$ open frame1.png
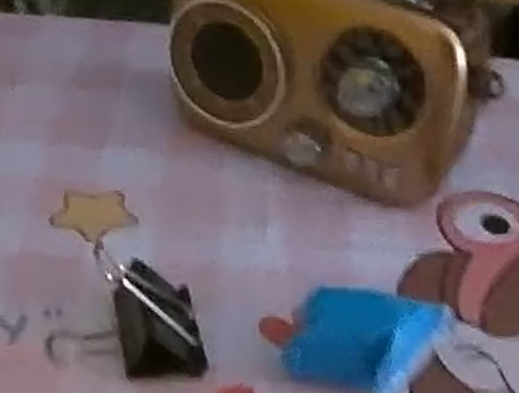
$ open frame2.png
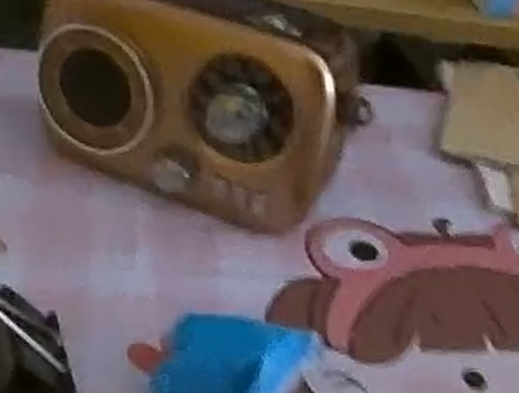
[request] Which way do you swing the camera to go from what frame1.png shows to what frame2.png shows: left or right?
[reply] right
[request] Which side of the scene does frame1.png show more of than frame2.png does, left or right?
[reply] left
